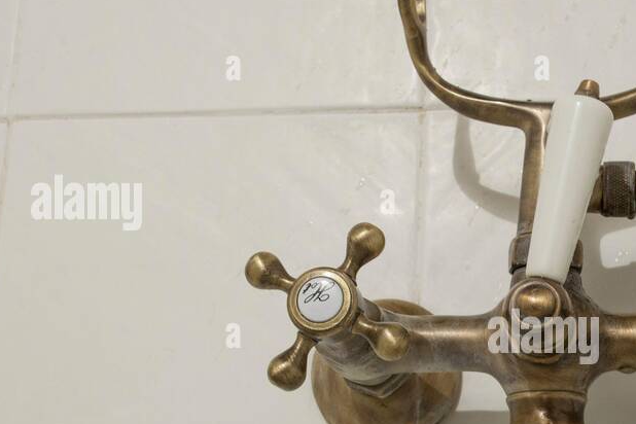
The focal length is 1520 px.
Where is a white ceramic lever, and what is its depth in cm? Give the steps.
Position in the image: (566, 182)
Edges: (544, 276), (587, 95)
Size in the image = sqrt((587 - 544)^2 + (276 - 95)^2) = 186 px
Real size: about 7.5 cm
Distance = focal length * real size / size in the image = 1520 * 7.5 / 186 = 61.3 cm
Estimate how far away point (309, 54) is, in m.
0.771
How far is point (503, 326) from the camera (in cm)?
64.2
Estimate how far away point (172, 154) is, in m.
0.764
